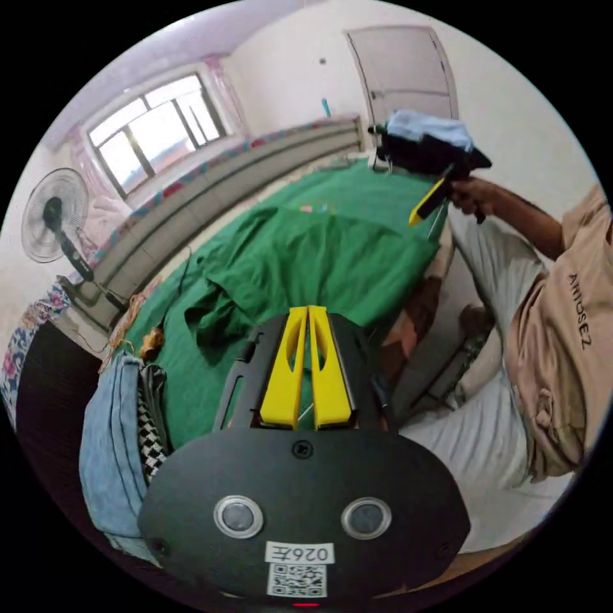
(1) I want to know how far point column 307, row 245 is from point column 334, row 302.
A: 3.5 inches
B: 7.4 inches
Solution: B
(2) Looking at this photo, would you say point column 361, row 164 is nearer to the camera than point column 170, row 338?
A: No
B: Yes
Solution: A
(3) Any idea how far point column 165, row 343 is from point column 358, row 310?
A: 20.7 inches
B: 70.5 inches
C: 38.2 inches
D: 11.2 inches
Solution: A
